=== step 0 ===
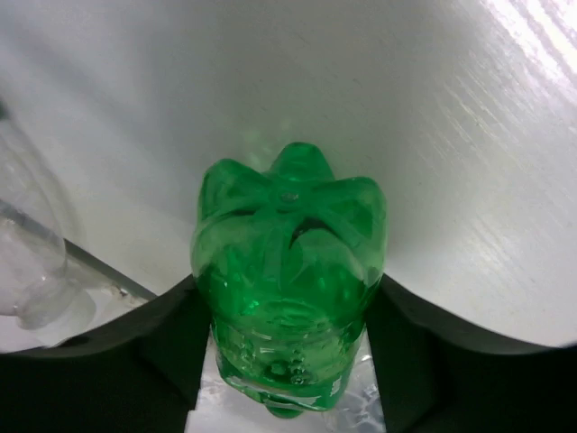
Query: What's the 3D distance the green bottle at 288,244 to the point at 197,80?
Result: 6.4cm
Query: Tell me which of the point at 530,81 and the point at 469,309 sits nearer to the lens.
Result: the point at 530,81
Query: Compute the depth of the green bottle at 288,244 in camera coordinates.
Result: 9.5cm
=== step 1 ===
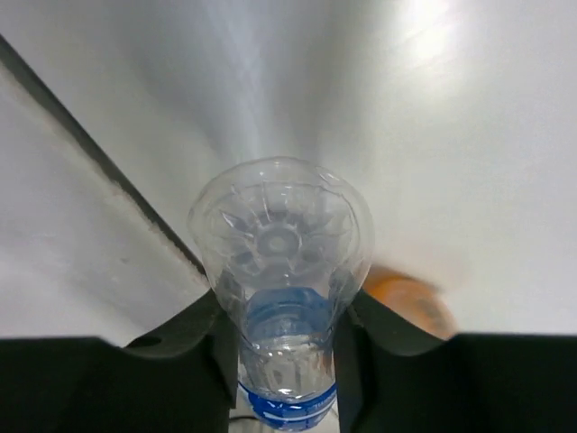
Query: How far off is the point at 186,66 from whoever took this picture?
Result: 15.1cm
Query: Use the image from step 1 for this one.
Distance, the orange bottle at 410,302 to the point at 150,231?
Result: 17.8cm
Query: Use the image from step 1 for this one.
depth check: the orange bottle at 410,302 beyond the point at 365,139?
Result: yes
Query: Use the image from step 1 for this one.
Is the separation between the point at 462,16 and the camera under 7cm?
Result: no
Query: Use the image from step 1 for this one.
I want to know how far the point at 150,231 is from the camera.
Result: 23.0cm
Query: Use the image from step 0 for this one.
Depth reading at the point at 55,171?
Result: 16.2cm
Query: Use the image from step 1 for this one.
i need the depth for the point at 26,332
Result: 36.2cm
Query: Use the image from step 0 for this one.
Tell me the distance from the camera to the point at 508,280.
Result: 14.4cm
